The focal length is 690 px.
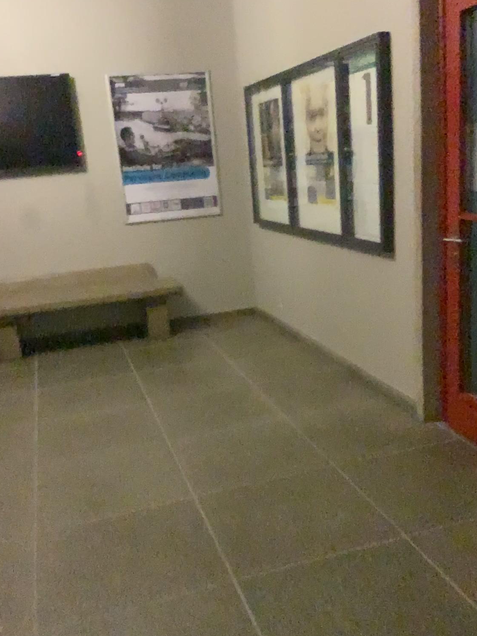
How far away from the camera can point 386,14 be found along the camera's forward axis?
351 cm

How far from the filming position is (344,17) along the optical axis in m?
3.91

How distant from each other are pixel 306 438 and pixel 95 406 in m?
1.45

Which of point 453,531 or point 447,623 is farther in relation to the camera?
point 453,531

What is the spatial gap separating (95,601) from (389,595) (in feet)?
3.33

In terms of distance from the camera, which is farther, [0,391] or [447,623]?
[0,391]

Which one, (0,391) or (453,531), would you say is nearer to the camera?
(453,531)

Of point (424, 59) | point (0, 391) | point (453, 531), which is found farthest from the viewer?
point (0, 391)

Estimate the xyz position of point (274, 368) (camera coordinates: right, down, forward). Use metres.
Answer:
(0.25, 0.35, 4.69)

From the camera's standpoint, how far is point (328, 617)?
85.7 inches

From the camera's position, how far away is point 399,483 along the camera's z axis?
299 centimetres

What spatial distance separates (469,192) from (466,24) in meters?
0.81

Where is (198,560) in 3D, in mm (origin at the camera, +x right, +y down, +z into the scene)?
(-153, 915, 2563)

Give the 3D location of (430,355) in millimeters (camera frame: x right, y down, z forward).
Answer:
(1000, 197, 3531)

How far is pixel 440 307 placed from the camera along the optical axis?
134 inches

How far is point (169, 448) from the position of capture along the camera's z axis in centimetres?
359

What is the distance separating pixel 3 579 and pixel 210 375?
230 cm

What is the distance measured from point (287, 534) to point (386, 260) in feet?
5.77

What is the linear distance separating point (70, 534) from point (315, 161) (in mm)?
2885

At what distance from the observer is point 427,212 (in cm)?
335

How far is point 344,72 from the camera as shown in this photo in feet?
13.0

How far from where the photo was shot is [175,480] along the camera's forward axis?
10.6 feet

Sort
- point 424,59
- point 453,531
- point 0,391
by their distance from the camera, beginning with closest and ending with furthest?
point 453,531 → point 424,59 → point 0,391
